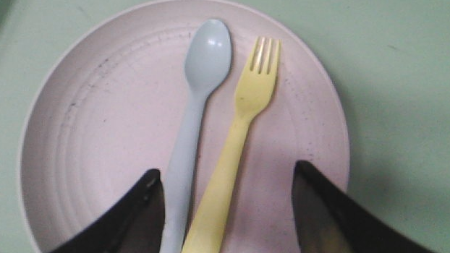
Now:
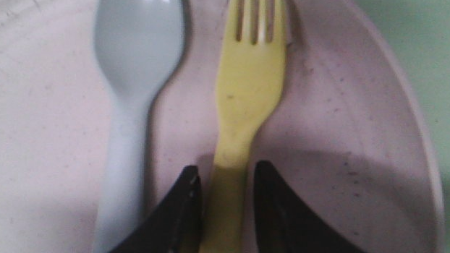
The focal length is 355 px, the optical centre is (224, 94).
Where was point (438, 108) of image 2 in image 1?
[369, 129]
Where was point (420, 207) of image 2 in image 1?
[341, 172]
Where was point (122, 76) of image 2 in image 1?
[195, 82]
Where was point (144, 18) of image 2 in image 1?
[212, 55]
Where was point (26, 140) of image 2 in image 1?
[140, 107]
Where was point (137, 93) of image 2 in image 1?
[201, 92]
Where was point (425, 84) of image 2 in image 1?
[363, 115]
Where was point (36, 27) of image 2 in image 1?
[156, 51]
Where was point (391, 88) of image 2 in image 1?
[334, 107]
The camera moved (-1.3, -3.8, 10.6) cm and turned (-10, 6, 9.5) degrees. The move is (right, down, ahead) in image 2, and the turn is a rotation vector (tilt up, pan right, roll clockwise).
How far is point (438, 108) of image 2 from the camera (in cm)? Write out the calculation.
In image 1: (369, 129)
Lens distortion: small
Corrected for the turn = (369, 129) rotated by (10, -6, -9.5) degrees = (326, 46)
Parallax in x = 326 − 438 = -112 px
Pixels from centre = 326 − 224 = 102 px
Depth = (focal length × move right − pixels from centre × move ahead) ÷ parallax = (355 × (-1.3) − 102 × 10.6) ÷ (-112) = (-461.5 − 1081.2) ÷ (-112) = -1542.7 ÷ (-112) = 13.8 cm
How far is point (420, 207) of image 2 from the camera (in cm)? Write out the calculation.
In image 1: (341, 172)
Lens distortion: small
Corrected for the turn = (341, 172) rotated by (10, -6, -9.5) degrees = (305, 91)
Parallax in y = 91 − 207 = -116 px
Pixels from centre = 91 − 94 = -3 px
Depth = (focal length × move down − pixels from centre × move ahead) ÷ parallax = (355 × (-3.8) − (-3) × 10.6) ÷ (-116) = (-1349 − (-31.8)) ÷ (-116) = -1317.2 ÷ (-116) = 11.4 cm
